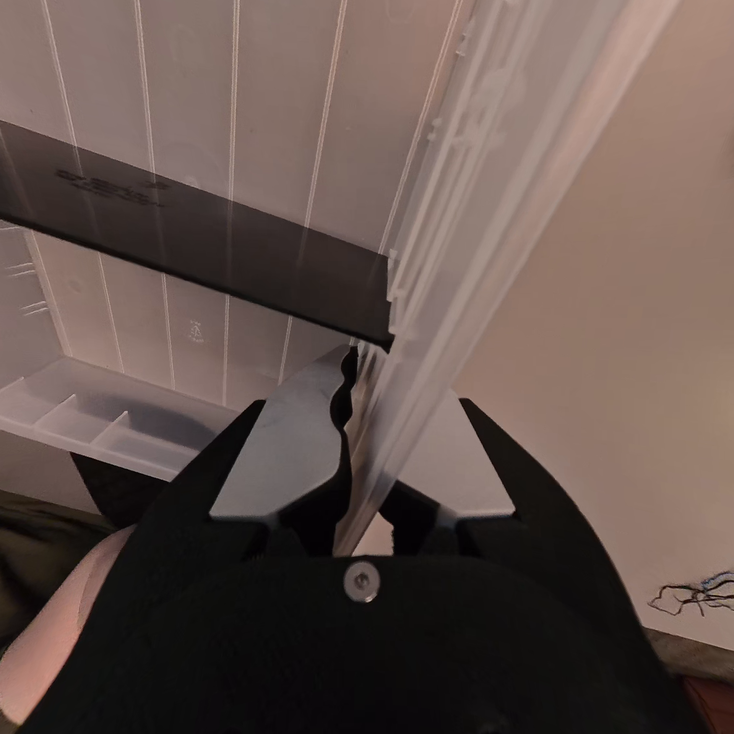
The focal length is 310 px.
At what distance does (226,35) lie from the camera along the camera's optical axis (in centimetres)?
10.7

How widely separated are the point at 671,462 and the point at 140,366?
0.33 m

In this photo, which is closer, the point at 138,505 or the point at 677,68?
the point at 677,68

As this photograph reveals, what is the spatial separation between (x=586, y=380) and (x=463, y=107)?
13.9cm

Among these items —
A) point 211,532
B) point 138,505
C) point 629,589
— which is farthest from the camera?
point 629,589

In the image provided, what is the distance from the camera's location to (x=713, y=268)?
0.12 metres

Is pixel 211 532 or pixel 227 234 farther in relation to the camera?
pixel 227 234

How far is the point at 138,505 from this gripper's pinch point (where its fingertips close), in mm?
258

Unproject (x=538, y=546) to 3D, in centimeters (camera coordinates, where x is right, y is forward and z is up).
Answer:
(3.2, 5.8, -3.4)

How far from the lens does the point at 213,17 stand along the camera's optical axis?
0.10 m

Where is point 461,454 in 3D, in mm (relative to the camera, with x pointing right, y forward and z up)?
(24, 77, -22)

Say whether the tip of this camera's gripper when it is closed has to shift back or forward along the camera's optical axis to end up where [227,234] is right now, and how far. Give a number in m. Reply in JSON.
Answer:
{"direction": "back", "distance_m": 0.038}

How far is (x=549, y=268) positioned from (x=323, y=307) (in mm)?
106

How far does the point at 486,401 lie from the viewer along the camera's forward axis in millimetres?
177

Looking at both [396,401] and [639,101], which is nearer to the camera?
[396,401]

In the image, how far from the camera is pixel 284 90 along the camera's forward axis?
113 mm

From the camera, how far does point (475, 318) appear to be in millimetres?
48

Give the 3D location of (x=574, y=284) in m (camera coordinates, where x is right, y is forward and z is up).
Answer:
(0.091, 0.135, 0.036)

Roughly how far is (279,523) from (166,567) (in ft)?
0.07

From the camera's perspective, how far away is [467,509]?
6.5cm

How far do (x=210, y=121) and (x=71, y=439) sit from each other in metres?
0.18

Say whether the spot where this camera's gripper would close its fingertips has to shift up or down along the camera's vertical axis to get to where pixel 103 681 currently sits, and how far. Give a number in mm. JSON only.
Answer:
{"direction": "down", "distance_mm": 49}

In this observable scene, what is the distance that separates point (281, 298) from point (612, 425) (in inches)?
7.52

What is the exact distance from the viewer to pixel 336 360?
115 millimetres

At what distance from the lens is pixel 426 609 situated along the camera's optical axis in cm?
4.7

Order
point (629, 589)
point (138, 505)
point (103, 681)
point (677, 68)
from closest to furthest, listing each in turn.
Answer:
point (103, 681)
point (677, 68)
point (138, 505)
point (629, 589)

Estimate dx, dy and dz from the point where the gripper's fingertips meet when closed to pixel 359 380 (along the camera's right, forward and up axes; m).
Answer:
(-0.002, -0.017, -0.013)
